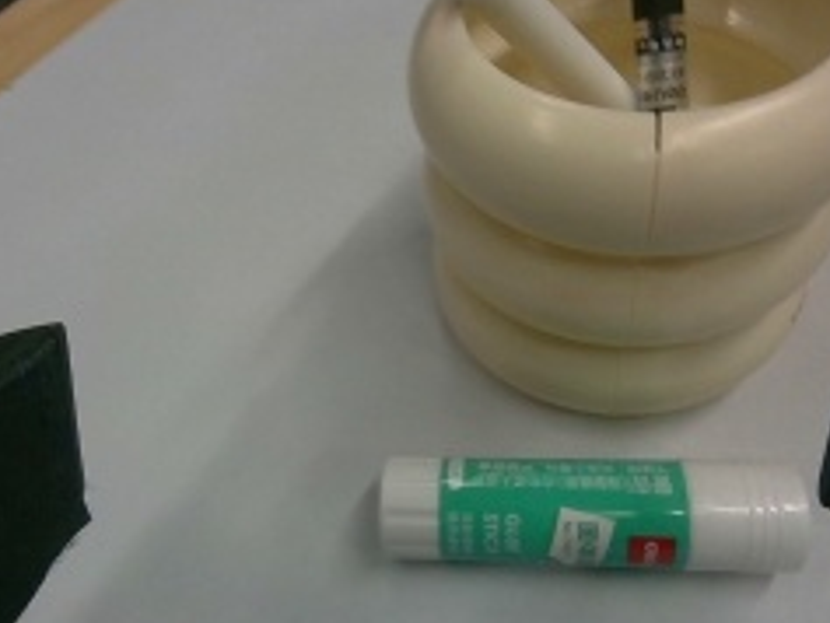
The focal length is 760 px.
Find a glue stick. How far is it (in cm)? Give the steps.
Pixel: (576, 512)
Edges: (379, 504), (806, 519)
Size in the image = sqrt((806 - 379)^2 + (519 - 504)^2) = 427 px
Real size ≈ 9.6 cm
Distance from the camera = focal length * real size / size in the image = 760 * 9.6 / 427 = 17.1 cm
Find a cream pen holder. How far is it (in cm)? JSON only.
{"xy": [632, 229], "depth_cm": 14.8}
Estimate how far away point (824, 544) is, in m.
0.185
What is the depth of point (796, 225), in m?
0.156
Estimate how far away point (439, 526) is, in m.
0.180
